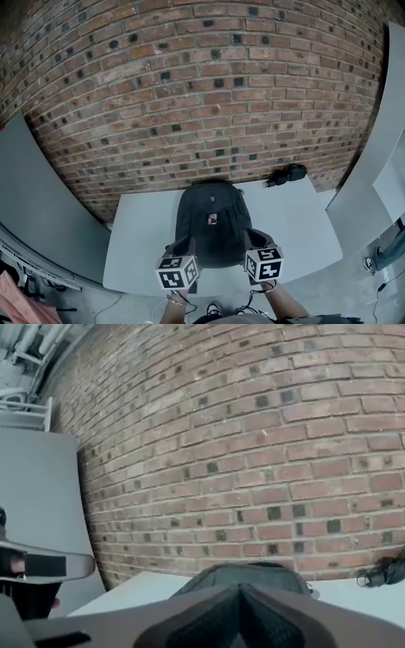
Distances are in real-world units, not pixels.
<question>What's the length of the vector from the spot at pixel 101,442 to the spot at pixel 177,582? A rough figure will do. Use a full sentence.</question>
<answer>distance from the spot at pixel 101,442 to the spot at pixel 177,582 is roughly 793 mm</answer>
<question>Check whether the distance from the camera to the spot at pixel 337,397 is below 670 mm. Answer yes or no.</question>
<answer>Yes</answer>
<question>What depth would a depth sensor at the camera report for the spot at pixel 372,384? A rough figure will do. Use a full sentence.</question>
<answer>In camera coordinates, the spot at pixel 372,384 has a depth of 316 mm.</answer>
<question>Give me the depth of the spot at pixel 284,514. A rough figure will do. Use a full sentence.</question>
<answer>In this image, the depth of the spot at pixel 284,514 is roughly 469 mm.</answer>
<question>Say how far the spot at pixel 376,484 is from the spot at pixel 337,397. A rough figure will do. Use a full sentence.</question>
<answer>The straight-line distance between the spot at pixel 376,484 and the spot at pixel 337,397 is 286 mm.</answer>
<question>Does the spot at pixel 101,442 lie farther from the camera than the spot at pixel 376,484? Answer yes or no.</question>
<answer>Yes</answer>
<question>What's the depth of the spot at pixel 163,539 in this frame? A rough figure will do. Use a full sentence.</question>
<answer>The distance between the lens and the spot at pixel 163,539 is 702 mm.</answer>
